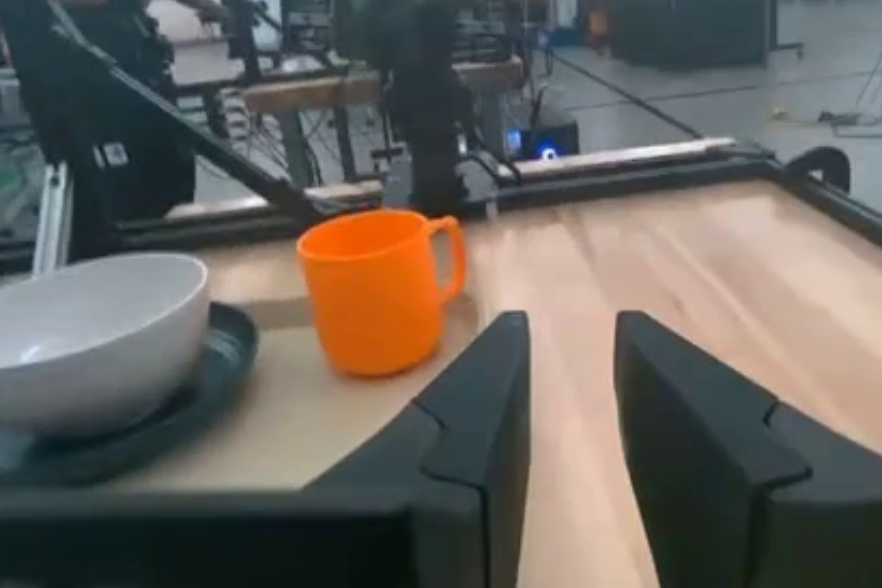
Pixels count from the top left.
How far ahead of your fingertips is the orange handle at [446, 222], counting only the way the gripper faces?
roughly 378 mm

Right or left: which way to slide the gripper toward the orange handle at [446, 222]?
left

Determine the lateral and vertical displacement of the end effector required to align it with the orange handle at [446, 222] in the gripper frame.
left: 62 mm, down: 118 mm

